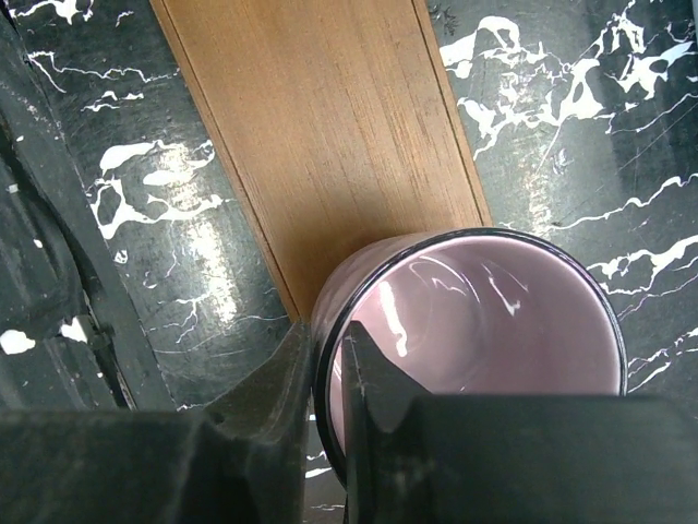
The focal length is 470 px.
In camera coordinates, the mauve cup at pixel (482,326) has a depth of 183 millimeters.
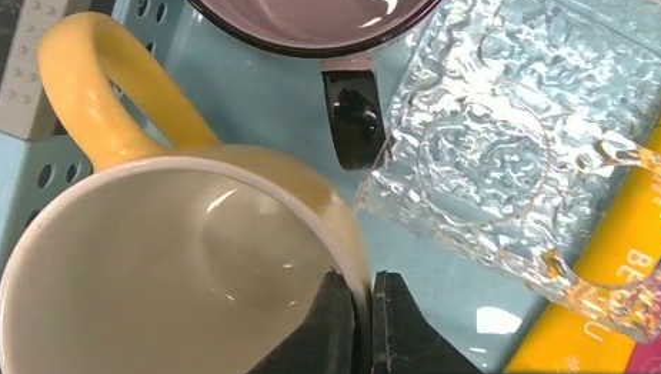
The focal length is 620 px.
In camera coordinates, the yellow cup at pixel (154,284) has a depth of 170 millimeters.
